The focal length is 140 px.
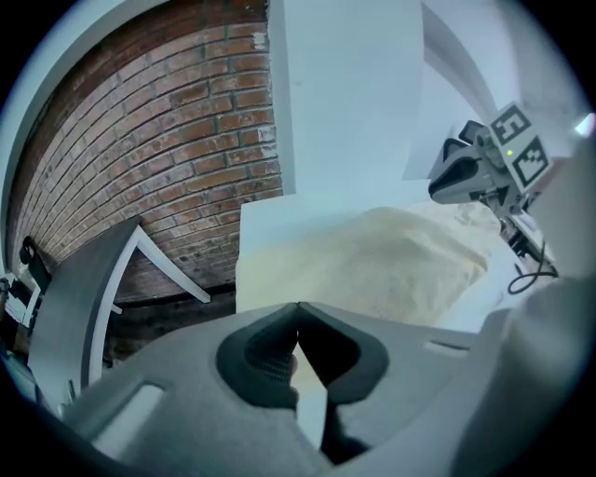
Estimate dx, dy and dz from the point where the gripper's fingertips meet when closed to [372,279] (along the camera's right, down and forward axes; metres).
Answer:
(0.105, 0.014, 0.080)

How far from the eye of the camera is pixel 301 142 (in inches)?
11.42

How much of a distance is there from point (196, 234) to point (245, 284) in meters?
0.547

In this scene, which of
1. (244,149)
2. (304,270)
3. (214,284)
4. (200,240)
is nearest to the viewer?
(304,270)

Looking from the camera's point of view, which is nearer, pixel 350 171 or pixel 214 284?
pixel 350 171

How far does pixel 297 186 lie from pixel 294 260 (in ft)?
0.732

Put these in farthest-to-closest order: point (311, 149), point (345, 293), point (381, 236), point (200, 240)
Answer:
1. point (200, 240)
2. point (311, 149)
3. point (381, 236)
4. point (345, 293)

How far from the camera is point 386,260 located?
0.211m

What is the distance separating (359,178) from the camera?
0.397 metres

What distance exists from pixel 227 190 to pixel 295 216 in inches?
13.81

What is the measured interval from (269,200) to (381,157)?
0.363m

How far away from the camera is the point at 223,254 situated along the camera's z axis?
712mm

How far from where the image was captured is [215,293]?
0.933 meters

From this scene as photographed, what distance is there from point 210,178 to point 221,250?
0.385 metres

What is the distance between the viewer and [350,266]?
0.209 metres

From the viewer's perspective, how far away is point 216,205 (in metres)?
0.520

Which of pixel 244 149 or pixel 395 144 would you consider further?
pixel 244 149

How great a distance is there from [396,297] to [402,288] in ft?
0.069

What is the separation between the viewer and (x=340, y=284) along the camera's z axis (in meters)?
0.190

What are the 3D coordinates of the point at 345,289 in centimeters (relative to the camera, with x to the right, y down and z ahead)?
(6.8, 7.6, 18.4)

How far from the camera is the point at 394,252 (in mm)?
220

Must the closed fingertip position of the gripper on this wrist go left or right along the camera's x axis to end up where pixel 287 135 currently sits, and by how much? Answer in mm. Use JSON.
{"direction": "left", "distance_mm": 33}

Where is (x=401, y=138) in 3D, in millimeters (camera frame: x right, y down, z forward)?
(326, -303, 326)

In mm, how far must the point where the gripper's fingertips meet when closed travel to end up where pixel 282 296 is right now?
84

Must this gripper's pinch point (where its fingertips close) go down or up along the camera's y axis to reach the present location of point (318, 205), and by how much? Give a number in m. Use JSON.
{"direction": "up", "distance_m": 0.126}

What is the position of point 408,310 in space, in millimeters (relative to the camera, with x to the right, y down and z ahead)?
(153, 105, 150)

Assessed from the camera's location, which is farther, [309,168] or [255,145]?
[255,145]
